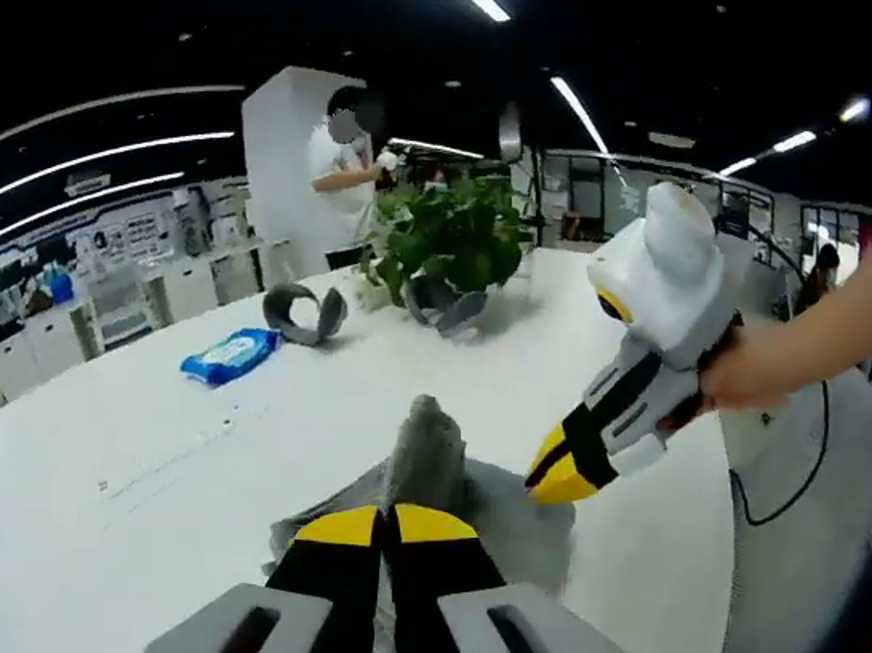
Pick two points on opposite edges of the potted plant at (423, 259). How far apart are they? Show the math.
True size ≈ 34.3 cm
Endpoints: (362, 270), (520, 242)
Size in the image = √((520 − 362)² + (270 − 242)²) = 160 px
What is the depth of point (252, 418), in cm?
41.0
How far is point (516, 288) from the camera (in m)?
0.77
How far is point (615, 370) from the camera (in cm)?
19.6
